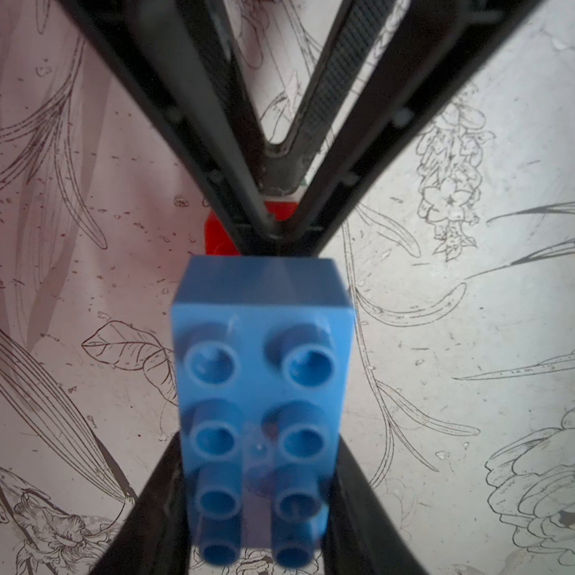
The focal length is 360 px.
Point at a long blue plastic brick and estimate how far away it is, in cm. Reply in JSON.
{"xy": [263, 314], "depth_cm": 6.0}
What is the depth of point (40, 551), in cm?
25.5
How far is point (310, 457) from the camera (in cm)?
6.7
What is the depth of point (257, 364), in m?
0.063
